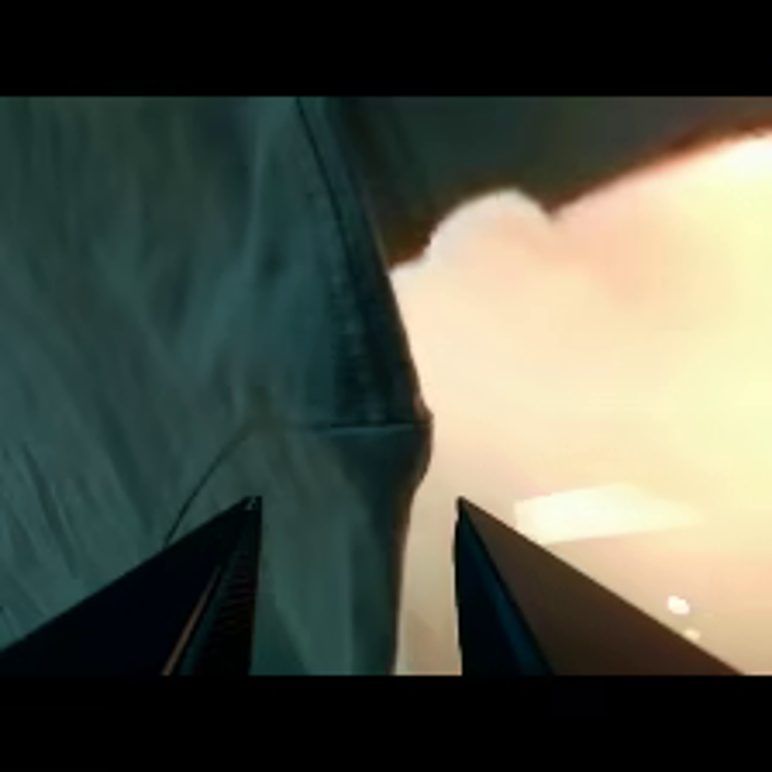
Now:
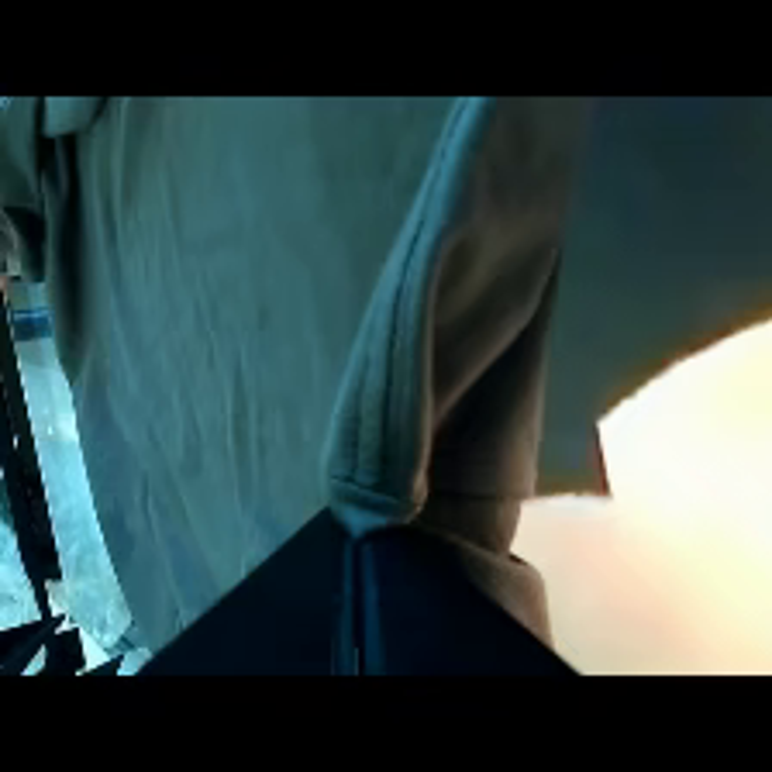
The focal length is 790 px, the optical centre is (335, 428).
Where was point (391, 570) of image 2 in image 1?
on the gripper
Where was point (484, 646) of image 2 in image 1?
on the gripper
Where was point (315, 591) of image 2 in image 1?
on the gripper
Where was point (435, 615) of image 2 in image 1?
on the gripper
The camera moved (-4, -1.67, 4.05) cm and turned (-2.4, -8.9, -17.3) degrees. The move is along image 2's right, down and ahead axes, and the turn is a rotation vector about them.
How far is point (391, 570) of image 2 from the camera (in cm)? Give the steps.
Match in image 1: it moves with the camera, so can't triangulate
Depth ≈ 12.9 cm
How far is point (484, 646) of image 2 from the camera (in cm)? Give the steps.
Match in image 1: it moves with the camera, so can't triangulate
Depth ≈ 10.4 cm
